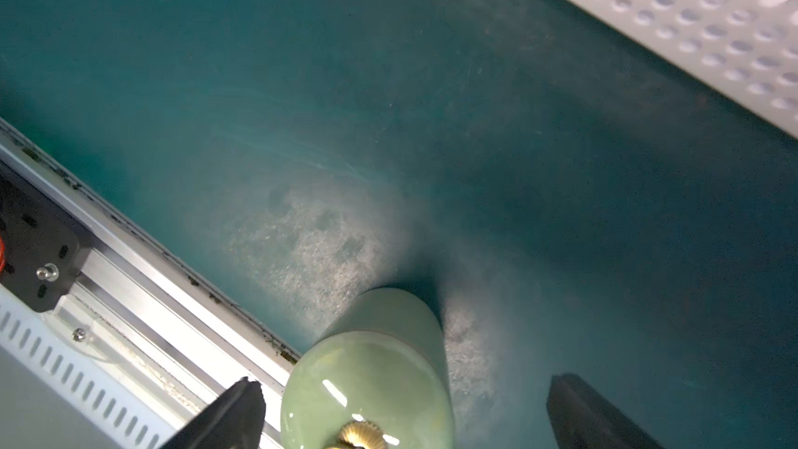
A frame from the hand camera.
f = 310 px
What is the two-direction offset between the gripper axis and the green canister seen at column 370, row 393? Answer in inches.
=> Left: 0.7 inches; down: 1.1 inches
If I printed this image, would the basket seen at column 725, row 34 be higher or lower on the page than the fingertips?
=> Higher
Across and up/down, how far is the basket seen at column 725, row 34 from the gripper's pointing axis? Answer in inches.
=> Right: 6.5 inches; up: 3.9 inches
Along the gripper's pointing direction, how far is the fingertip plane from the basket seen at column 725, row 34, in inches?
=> Approximately 5.1 inches
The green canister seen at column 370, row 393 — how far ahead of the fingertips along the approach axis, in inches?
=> Approximately 1.0 inches
